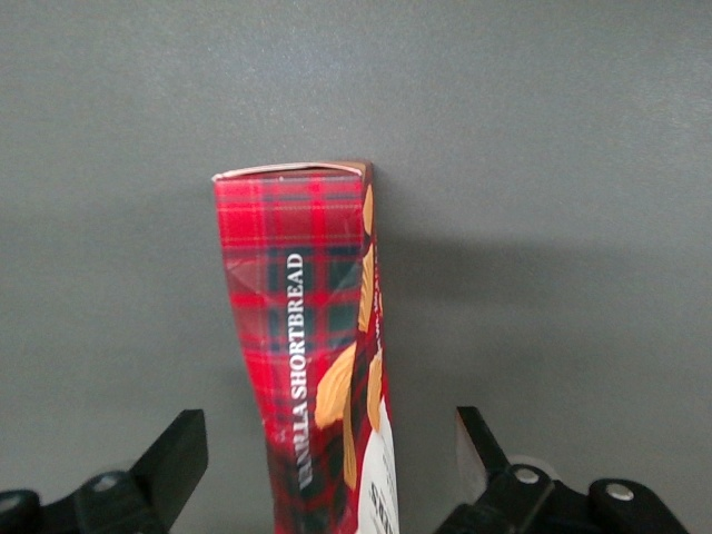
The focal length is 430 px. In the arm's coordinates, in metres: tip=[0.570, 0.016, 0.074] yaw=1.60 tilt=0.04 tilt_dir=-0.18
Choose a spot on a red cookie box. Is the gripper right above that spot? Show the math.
Red cookie box: pixel (302, 333)
Going straight down, the gripper lands at: (327, 410)
Error right in the image ~ -0.002 m
Error up in the image ~ 0.047 m
Image right, in the arm's axes = (cos(yaw), sin(yaw)) = (cos(1.60), sin(1.60)) = (-0.029, 1.000)
Image up, in the arm's axes = (-sin(yaw), cos(yaw)) = (-1.000, -0.029)
Move = error right * image right + error up * image up = -0.002 * (-0.029, 1.000) + 0.047 * (-1.000, -0.029) = (-0.047, -0.003) m
Goal = tip + move = (0.570, 0.016) + (-0.047, -0.003) = (0.523, 0.013) m
Distance to move = sqrt((-0.047)**2 + (-0.003)**2) = 0.047 m
Lined up (within 0.02 m)? 0.047 >= 0.02, so no
